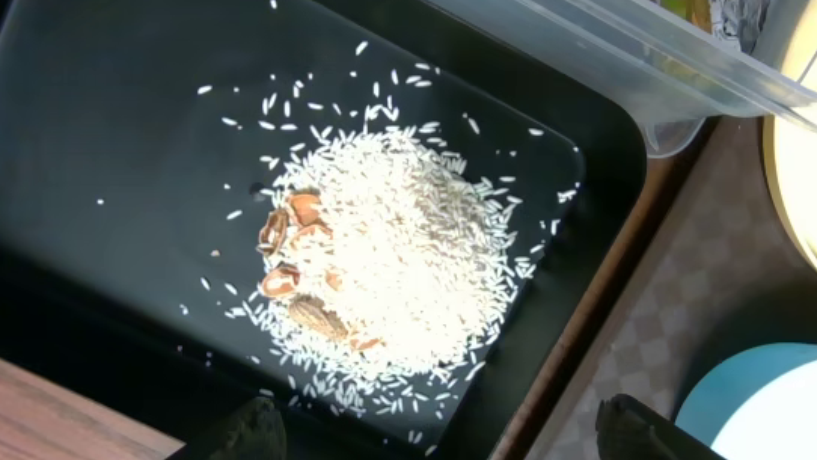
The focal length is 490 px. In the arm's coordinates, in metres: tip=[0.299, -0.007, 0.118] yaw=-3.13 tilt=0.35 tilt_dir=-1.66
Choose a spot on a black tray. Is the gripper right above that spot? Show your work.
Black tray: at (92, 127)
Where the gripper would land: (424, 297)
Gap right in the picture: about -0.143 m
Gap up in the picture: about 0.073 m
Picture right, in the arm's axes = (cos(yaw), sin(yaw)) = (cos(-3.13), sin(-3.13)) = (-1.000, -0.012)
Picture up, in the arm's axes = (-sin(yaw), cos(yaw)) = (0.012, -1.000)
Move = gap right * picture right + gap up * picture up = -0.143 * (-1.000, -0.012) + 0.073 * (0.012, -1.000) = (0.144, -0.071) m
New position = tip + move = (0.299, -0.007) + (0.144, -0.071) = (0.443, -0.078) m
Length of the move = sqrt(0.144^2 + (-0.071)^2) = 0.161 m
Lined up (within 0.02 m)? 0.161 >= 0.02, so no
